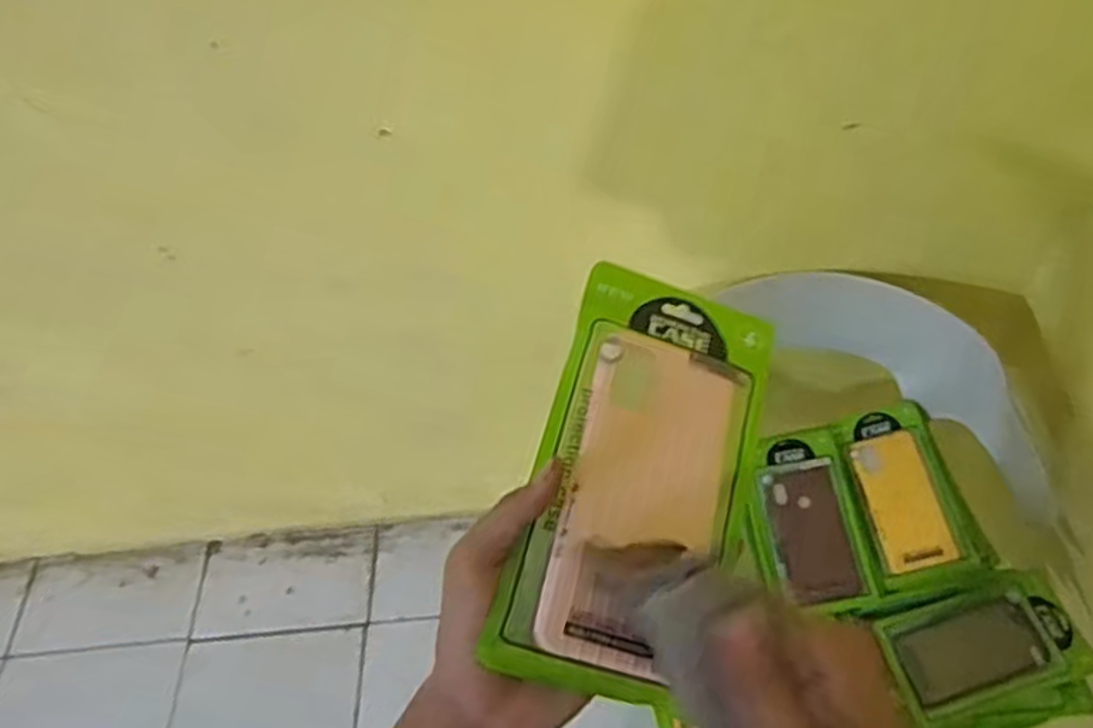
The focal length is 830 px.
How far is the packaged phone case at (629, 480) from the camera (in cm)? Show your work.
Endpoints: (690, 292), (574, 690)
Real size: about 21.4 cm
Apparent size = sqrt((690 - 574)^2 + (690 - 292)^2) = 415 px
Depth = focal length * real size / apparent size = 830 * 21.4 / 415 = 42.8 cm
